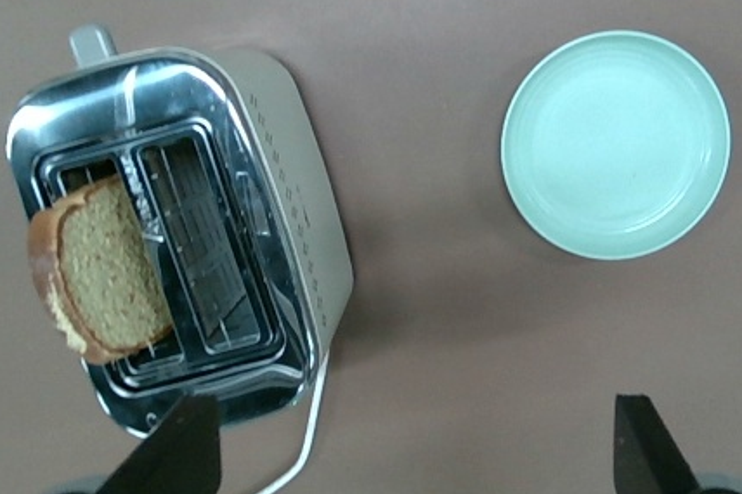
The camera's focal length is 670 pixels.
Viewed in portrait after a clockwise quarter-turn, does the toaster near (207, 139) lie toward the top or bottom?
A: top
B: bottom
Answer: A
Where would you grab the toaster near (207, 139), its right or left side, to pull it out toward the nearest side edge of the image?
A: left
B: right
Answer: A
